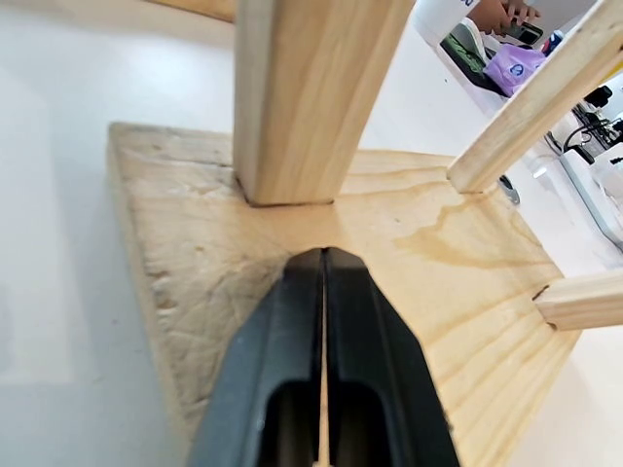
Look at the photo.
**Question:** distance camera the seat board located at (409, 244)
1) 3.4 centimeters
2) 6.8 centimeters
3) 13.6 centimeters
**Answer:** 3

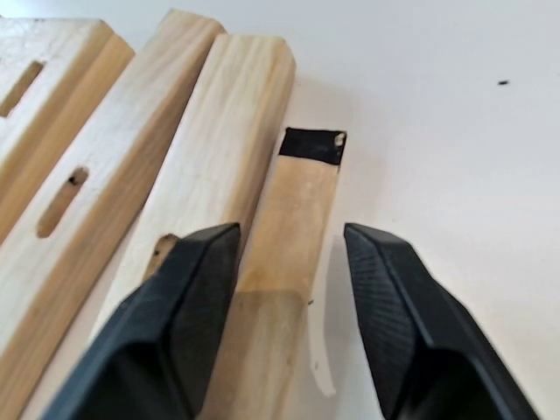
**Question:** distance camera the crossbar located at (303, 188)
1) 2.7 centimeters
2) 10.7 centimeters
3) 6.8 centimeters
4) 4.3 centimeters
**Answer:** 2

